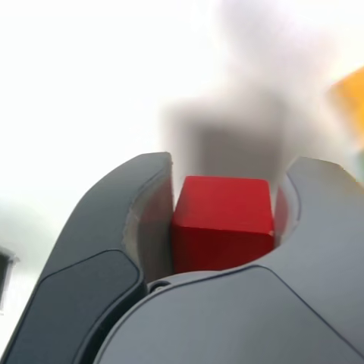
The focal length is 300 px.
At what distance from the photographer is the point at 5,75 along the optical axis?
0.21 meters

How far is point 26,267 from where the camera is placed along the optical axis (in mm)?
332

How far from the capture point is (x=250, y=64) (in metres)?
0.18

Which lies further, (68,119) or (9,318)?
(9,318)

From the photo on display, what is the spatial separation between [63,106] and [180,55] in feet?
0.30

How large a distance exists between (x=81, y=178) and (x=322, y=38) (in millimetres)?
196

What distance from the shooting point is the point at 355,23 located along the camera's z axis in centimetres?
15.7

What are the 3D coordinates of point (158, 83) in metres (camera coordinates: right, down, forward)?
(-0.015, -0.064, 0.191)

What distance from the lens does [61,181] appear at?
25.2 cm

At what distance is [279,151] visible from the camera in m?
0.20

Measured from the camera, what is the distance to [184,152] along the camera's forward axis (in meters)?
0.22

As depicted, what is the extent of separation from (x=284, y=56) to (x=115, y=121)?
118 mm

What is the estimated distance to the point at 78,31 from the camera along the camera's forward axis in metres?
0.18

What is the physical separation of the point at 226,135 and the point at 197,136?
0.02 m

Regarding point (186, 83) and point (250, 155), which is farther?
point (250, 155)

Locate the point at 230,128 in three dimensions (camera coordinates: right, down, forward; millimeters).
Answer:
(33, -36, 200)

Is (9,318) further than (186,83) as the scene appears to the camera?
Yes
